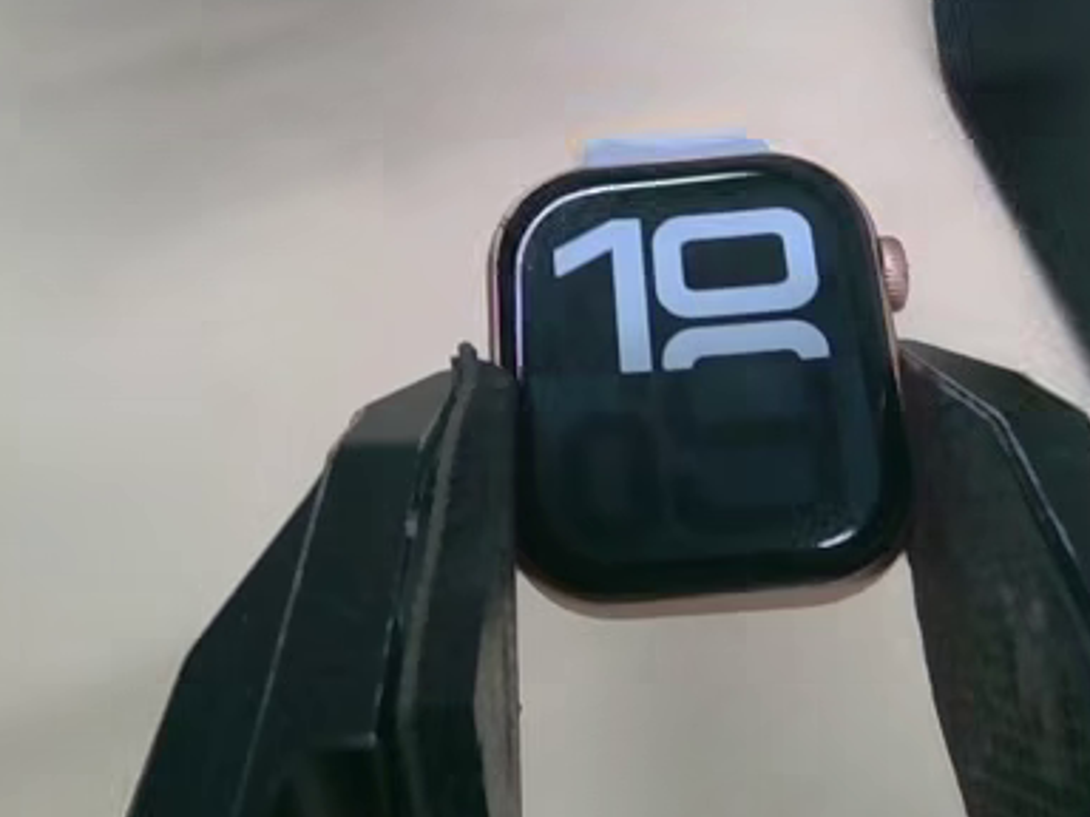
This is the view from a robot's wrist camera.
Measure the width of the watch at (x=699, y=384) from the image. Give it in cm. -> about 3 cm
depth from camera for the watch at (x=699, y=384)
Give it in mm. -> about 93 mm
